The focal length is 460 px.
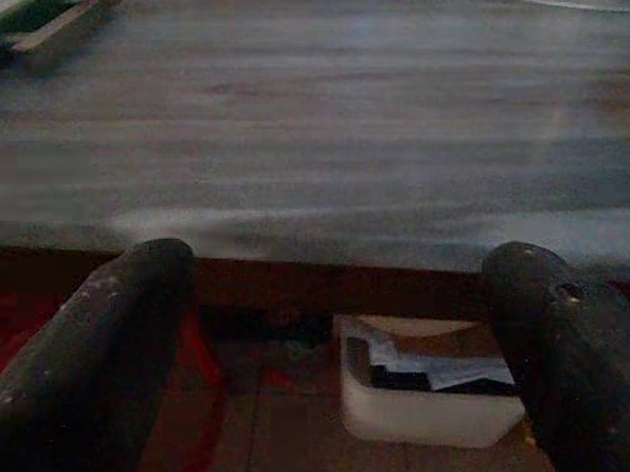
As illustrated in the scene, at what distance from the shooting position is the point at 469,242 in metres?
0.15

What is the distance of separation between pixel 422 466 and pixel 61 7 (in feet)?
2.60

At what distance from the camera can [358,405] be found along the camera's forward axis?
72.5 centimetres

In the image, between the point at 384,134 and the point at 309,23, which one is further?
the point at 309,23

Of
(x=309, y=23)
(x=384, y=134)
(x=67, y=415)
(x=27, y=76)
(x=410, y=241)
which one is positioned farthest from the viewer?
(x=309, y=23)

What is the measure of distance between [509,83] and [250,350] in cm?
76.4

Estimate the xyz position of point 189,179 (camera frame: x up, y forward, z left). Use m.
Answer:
(0.021, 0.170, 0.046)

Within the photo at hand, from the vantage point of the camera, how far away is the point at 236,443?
2.599 ft

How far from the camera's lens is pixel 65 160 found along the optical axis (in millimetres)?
181

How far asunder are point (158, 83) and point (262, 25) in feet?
0.35

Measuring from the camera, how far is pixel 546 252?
9.0 centimetres

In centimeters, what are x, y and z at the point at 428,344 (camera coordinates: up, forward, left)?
(-14.5, 62.1, -15.3)

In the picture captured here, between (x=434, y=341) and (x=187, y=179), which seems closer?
(x=187, y=179)

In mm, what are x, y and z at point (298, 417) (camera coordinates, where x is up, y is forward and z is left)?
(-324, 826, 29)

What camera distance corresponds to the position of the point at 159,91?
0.23 m

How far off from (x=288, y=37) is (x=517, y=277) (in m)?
0.25

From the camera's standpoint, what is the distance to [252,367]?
0.88 metres

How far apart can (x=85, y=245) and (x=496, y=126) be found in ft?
0.58

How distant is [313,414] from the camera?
83.0 cm

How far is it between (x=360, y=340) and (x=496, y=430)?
29.4 centimetres

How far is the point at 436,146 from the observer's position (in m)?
0.19

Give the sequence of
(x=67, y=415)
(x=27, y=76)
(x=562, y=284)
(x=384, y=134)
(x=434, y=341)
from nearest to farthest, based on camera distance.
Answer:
(x=67, y=415) → (x=562, y=284) → (x=384, y=134) → (x=27, y=76) → (x=434, y=341)

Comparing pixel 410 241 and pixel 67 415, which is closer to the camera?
pixel 67 415
